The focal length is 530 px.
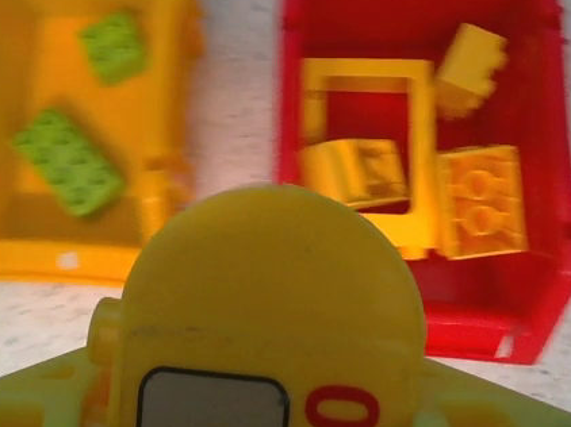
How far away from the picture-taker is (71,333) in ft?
0.96

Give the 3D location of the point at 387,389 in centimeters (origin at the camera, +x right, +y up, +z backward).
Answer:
(1.3, -2.2, -6.9)

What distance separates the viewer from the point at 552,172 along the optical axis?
0.22 m

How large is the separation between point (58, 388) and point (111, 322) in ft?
0.04

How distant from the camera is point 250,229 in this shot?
0.229 feet

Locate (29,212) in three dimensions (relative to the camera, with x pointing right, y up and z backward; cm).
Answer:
(-15.0, 0.0, -29.7)

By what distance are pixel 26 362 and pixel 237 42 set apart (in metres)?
0.22

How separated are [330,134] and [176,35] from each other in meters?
0.10

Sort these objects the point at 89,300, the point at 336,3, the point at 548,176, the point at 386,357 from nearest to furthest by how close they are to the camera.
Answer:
the point at 386,357 → the point at 548,176 → the point at 336,3 → the point at 89,300

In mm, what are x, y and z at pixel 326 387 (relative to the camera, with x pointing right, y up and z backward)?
(5, -22, -69)

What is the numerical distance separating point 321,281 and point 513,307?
0.21 metres

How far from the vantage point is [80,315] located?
0.960ft

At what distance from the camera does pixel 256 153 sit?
304mm

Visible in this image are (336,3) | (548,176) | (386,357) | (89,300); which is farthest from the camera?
(89,300)

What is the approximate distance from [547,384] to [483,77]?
0.514 ft

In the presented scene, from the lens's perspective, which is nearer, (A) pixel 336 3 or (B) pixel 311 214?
(B) pixel 311 214

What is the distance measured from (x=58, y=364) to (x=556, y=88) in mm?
221

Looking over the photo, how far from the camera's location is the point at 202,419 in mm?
69

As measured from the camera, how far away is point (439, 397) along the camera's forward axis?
0.245 feet

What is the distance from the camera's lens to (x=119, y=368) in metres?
0.07

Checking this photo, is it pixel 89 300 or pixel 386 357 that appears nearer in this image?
pixel 386 357

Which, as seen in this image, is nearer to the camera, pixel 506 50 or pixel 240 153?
pixel 506 50

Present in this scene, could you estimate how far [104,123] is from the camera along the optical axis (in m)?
0.30
